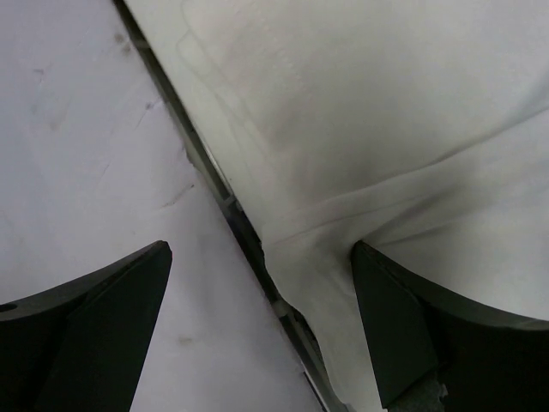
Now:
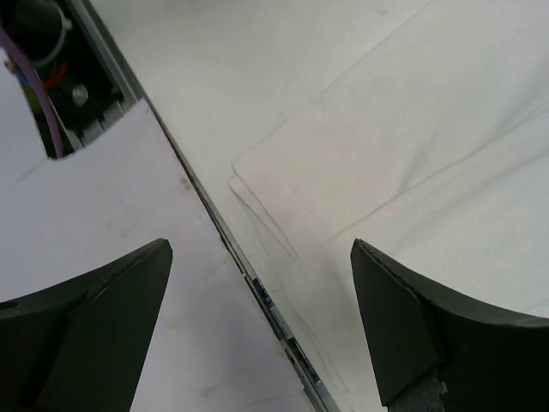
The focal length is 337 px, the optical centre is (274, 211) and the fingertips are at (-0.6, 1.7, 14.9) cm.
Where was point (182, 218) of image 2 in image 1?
[126, 105]
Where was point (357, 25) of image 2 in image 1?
out of view
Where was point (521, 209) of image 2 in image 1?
out of view
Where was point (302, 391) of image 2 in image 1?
[301, 374]
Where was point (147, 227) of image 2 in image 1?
[83, 118]
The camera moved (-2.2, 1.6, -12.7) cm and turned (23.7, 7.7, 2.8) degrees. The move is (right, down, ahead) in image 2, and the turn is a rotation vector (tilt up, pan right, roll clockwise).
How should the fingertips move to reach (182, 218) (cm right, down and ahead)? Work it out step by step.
Match in image 1: (126, 105)
Lens distortion: small
Without the rotation = (126, 105) rotated by (-23.7, -7.7, -2.8) degrees = (73, 254)
Parallax in x = 73 − 182 = -109 px
Pixels from centre = 73 − 274 = -201 px
Depth = (focal length × move right − pixels from centre × move ahead) / parallax = (337 × (-2.2) − (-201) × (-12.7)) / (-109) = (-741.4 − 2552.7) / (-109) = -3294.1 / (-109) = 30.2 cm
Right of the camera = (x − centre x) × depth / focal length = (182 − 274) × 30.2 / 337 = -8.2 cm
Down from the camera = (y − centre y) × depth / focal length = (218 − 211) × 30.2 / 337 = 0.6 cm
Offset = (right, down, depth) − fingertips = (-8.2, 0.6, 30.2) − (-0.6, 1.7, 14.9) = (-7.6, -1.1, 15.3) cm
Between the fingers? no
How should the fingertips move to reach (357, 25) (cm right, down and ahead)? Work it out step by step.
Match in image 1: out of view, so can't triangulate
Estimated depth ≈ 26.2 cm
Right of the camera = (x − centre x) × depth / focal length = (357 − 274) × 26.2 / 337 = 6.5 cm
Down from the camera = (y − centre y) × depth / focal length = (25 − 211) × 26.2 / 337 = -14.5 cm
Offset = (right, down, depth) − fingertips = (6.5, -14.5, 26.2) − (-0.6, 1.7, 14.9) = (7.1, -16.2, 11.3) cm
Between the fingers? no
